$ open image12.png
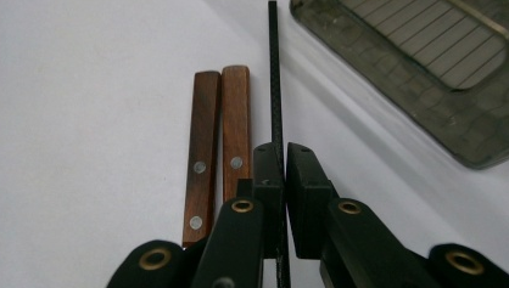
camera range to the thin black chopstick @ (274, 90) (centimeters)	14.7
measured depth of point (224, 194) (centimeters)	12.6
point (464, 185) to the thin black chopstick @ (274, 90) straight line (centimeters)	10.7
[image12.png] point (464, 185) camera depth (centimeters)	13.1
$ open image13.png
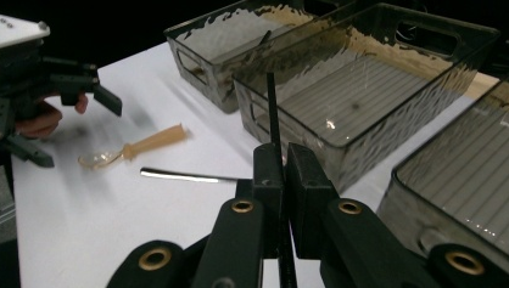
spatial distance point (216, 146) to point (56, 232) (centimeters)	18.6
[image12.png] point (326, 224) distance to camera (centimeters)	7.0
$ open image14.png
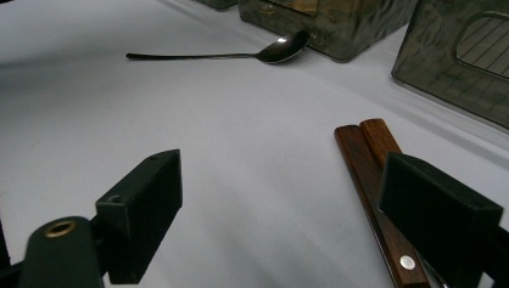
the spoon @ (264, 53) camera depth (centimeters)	24.0
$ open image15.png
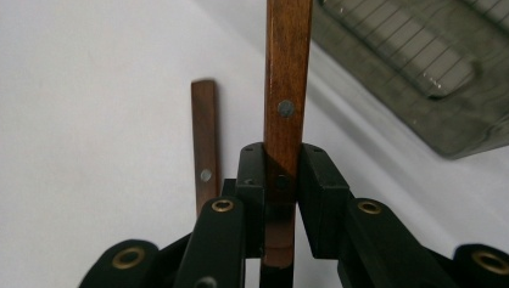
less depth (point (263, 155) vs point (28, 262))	point (263, 155)
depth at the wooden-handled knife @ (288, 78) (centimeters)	8.2
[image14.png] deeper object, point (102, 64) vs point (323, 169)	point (102, 64)
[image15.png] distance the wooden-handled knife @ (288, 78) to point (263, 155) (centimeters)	2.6
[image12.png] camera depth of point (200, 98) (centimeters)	14.6
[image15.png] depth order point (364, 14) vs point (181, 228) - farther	point (364, 14)
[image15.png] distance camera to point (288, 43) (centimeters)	8.0
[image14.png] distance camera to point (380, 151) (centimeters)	15.3
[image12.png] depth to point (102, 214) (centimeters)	13.1
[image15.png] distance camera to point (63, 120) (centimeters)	16.9
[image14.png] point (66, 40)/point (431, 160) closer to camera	point (431, 160)
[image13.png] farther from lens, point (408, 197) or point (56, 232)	point (56, 232)
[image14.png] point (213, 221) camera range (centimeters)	14.2
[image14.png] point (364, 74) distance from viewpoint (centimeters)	21.8
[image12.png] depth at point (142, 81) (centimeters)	16.4
